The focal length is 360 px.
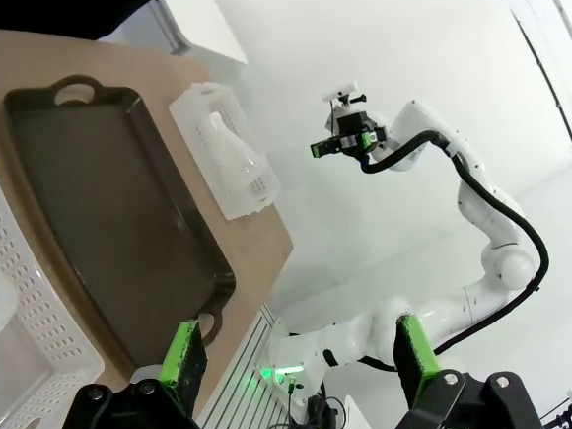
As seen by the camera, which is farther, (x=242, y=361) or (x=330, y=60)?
(x=330, y=60)

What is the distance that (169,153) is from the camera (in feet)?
2.045

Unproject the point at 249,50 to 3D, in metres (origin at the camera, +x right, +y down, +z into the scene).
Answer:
(-0.153, -0.677, 1.372)

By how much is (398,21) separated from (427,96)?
0.325 m

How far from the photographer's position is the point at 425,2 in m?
1.170

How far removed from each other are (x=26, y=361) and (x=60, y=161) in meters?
0.245

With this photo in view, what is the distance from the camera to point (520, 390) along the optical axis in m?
0.078

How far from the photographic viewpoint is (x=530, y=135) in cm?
126.9

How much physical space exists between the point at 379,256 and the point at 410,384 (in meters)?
1.612

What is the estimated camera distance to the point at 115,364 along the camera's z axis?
0.343 meters

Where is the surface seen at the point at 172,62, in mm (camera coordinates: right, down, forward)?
(-268, -359, 765)

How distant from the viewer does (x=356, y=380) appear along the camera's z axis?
5.929 ft

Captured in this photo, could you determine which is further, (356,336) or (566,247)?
(566,247)

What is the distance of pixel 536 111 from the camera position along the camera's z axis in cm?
122.8

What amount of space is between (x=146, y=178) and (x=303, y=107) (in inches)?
40.72

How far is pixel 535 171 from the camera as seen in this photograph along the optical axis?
1.316m

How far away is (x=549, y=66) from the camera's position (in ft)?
3.751

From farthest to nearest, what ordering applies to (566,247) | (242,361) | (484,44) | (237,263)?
1. (566,247)
2. (484,44)
3. (242,361)
4. (237,263)

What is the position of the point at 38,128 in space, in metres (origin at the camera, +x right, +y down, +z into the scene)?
(-0.306, -0.107, 0.361)

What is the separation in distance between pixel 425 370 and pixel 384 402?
82.63 inches

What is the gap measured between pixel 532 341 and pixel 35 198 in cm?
219.2

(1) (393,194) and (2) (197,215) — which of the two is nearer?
(2) (197,215)

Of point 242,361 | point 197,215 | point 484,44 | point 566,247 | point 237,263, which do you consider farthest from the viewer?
point 566,247
